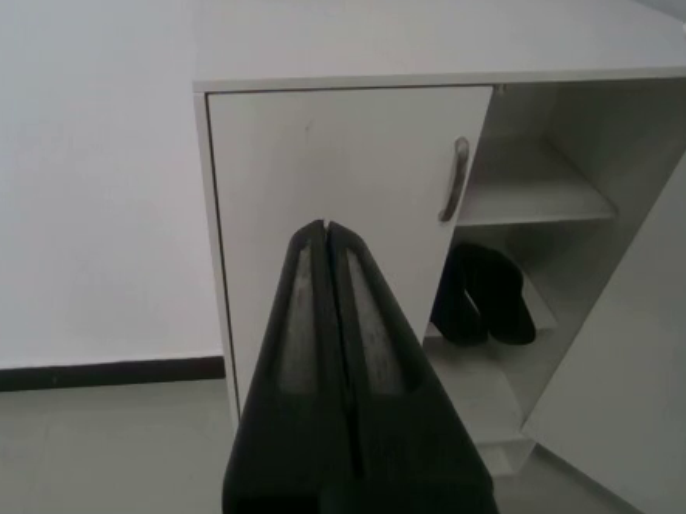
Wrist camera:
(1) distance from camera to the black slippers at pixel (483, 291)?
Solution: About 76.4 cm.
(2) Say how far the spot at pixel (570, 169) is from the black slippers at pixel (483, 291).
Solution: About 20.0 cm.
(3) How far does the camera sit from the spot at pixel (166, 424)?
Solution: About 89.7 cm.
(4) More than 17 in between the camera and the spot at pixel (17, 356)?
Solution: Yes.
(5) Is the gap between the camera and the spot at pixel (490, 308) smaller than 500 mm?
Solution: No.
